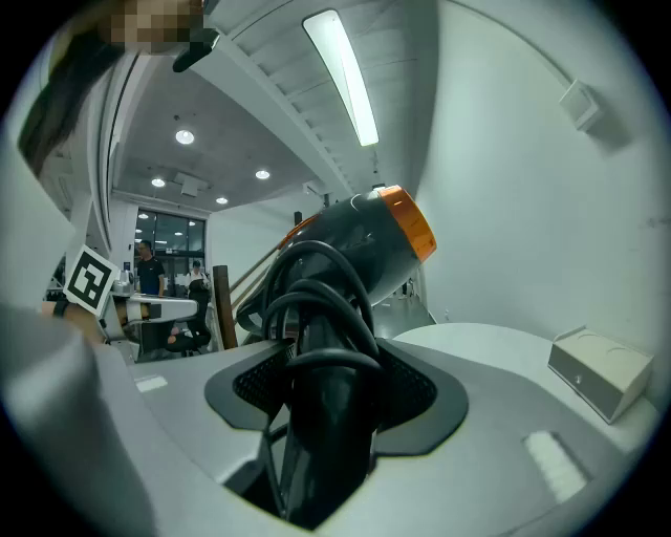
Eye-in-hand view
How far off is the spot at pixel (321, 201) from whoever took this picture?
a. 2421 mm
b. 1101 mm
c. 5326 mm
c
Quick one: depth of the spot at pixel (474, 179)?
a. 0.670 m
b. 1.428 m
a
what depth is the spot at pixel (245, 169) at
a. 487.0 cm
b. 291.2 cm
b
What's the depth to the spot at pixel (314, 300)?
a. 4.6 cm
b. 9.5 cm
b
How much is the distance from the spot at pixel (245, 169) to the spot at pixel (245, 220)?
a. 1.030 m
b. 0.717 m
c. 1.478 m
c
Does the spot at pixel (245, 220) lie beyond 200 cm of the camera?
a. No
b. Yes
b
